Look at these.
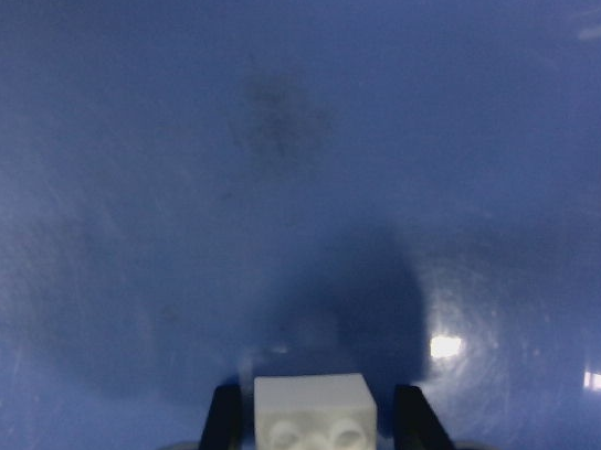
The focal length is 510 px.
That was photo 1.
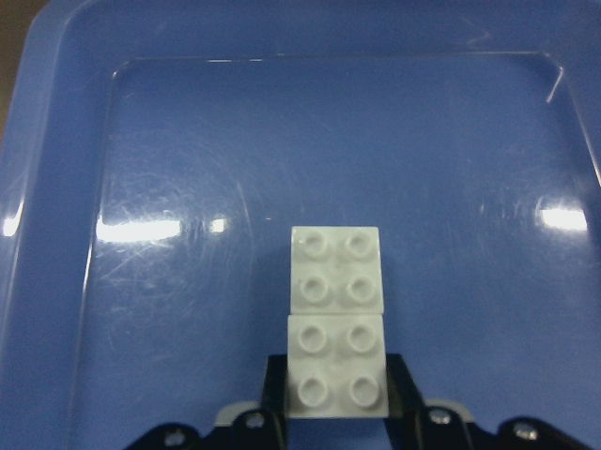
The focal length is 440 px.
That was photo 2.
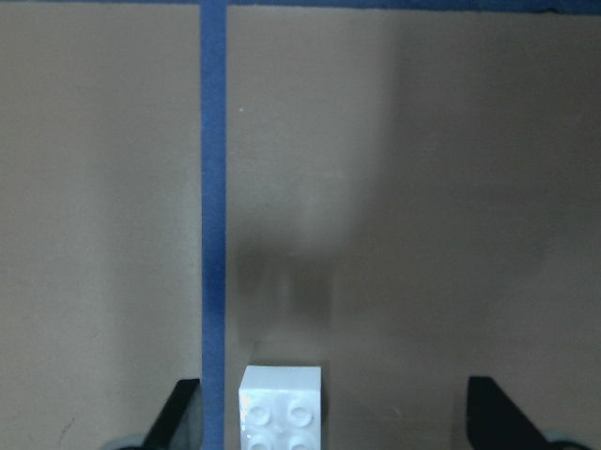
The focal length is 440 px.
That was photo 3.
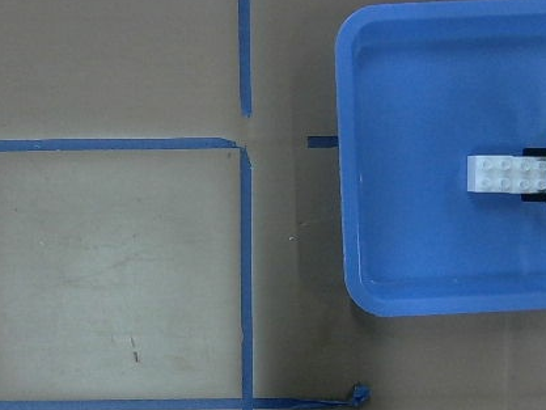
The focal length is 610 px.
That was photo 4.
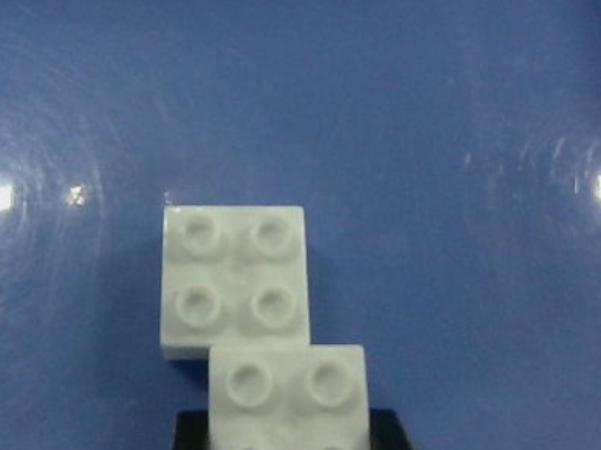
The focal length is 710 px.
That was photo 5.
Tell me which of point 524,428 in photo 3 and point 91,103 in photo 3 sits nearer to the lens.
point 524,428 in photo 3
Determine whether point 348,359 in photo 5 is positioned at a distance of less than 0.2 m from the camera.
yes
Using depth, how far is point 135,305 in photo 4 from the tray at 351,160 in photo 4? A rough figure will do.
0.23 m
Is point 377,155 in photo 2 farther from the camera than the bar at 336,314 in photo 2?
yes
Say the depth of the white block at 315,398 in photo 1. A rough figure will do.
0.14 m
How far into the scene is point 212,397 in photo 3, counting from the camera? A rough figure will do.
0.19 m
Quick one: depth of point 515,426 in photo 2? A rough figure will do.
0.11 m
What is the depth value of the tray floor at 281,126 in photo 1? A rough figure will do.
0.14 m
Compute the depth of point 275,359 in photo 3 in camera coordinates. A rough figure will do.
0.19 m
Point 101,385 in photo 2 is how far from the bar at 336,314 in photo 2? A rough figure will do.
0.09 m
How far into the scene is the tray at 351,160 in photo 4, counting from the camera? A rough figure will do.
0.52 m
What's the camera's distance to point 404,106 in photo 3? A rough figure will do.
0.17 m
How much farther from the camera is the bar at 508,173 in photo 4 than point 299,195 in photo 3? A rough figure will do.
0.37 m
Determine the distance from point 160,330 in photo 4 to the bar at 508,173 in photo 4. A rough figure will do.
0.34 m
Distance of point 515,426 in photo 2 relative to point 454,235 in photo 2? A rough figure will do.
0.09 m
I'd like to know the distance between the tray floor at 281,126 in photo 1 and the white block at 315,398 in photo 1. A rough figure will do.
0.08 m
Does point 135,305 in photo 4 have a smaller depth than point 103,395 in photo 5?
no
